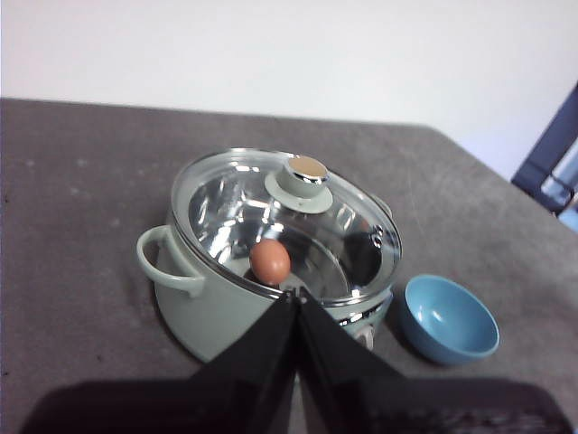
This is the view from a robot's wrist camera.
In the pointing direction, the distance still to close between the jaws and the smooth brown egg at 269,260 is 276 millimeters.
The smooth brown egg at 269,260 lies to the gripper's left.
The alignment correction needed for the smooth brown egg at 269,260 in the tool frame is 28 millimeters left and 123 millimeters down.
